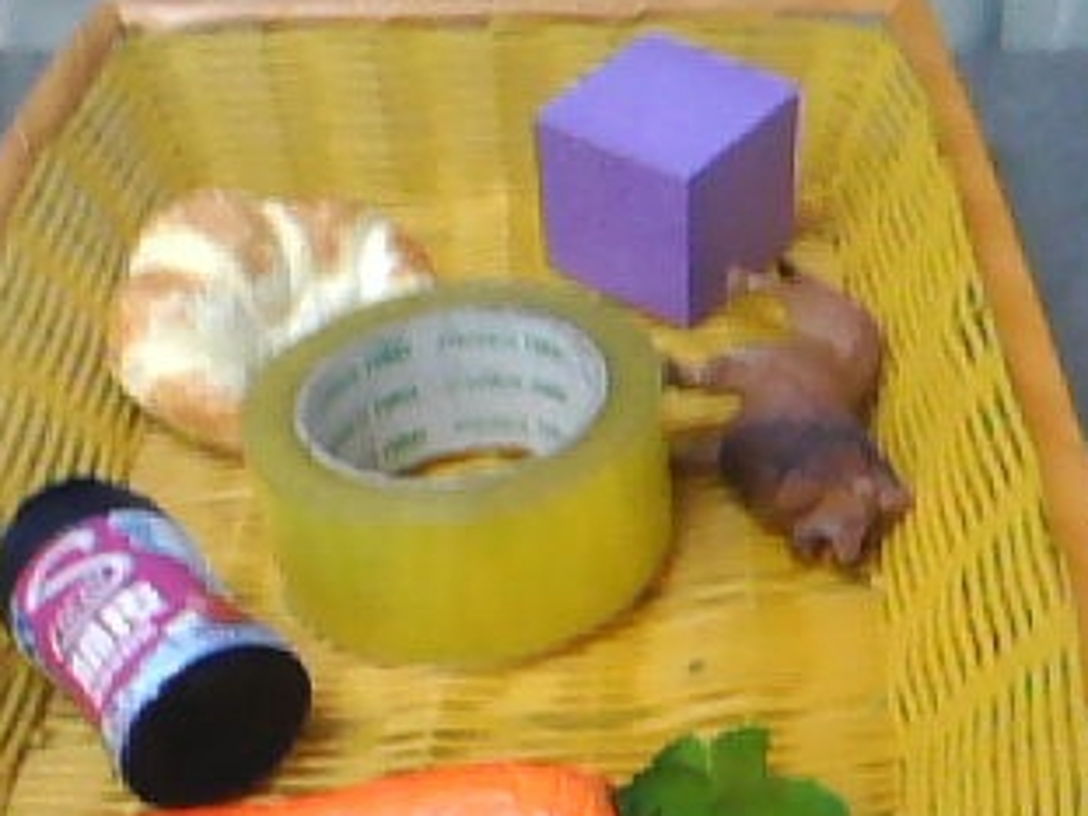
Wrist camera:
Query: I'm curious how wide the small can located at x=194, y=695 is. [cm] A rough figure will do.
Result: Something like 4 centimetres.
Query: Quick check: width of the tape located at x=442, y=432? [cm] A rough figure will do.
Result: About 10 centimetres across.
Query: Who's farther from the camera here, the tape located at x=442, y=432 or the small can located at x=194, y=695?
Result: I'd go with the tape.
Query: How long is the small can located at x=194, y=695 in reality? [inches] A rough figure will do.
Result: It's 3 inches long.
